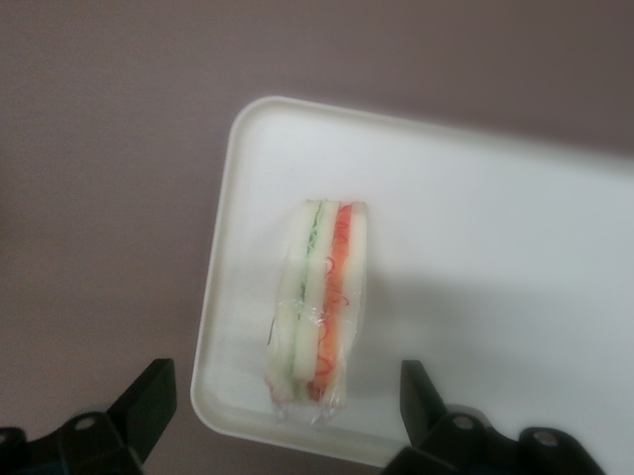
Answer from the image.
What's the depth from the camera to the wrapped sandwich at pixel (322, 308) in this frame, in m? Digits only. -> 0.228
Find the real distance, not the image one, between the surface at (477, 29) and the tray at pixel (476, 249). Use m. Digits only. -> 0.158
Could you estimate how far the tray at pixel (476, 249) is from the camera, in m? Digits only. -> 0.290
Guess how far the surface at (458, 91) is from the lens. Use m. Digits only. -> 0.279
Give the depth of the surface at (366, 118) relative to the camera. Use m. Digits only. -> 0.280
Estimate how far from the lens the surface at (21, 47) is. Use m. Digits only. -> 0.295
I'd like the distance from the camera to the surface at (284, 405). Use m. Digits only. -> 0.215
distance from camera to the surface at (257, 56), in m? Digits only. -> 0.285
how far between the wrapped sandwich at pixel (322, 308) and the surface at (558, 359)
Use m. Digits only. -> 0.202
